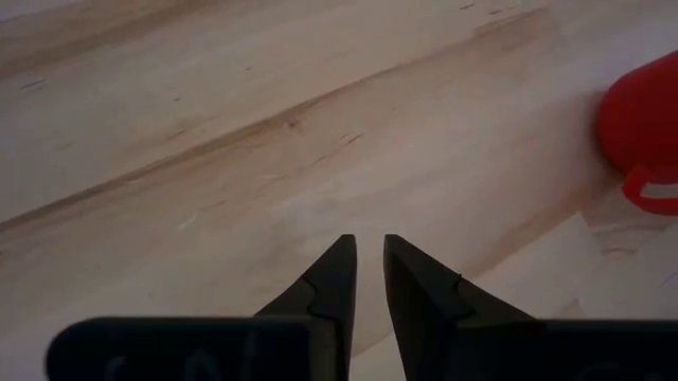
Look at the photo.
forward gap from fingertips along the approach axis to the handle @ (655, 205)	3.3 in
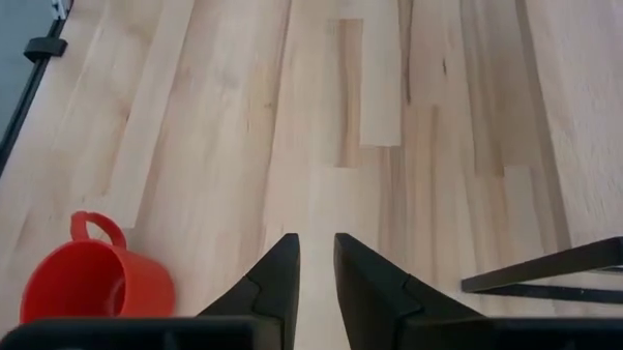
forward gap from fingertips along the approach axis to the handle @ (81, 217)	6.2 in
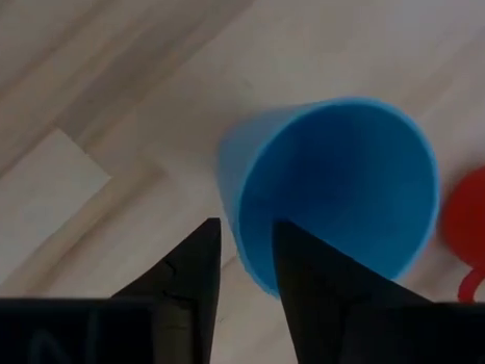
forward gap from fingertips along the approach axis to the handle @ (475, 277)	4.2 in
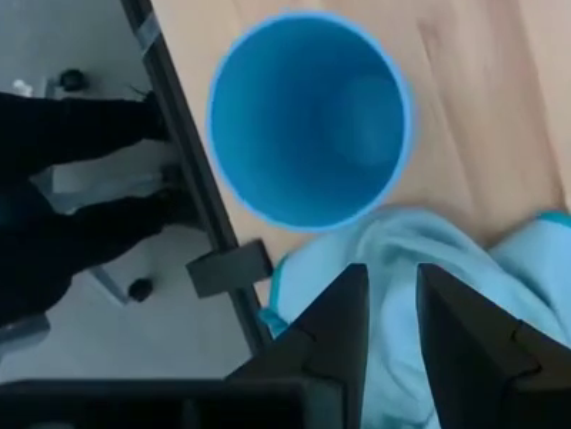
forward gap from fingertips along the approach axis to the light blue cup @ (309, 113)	5.9 in
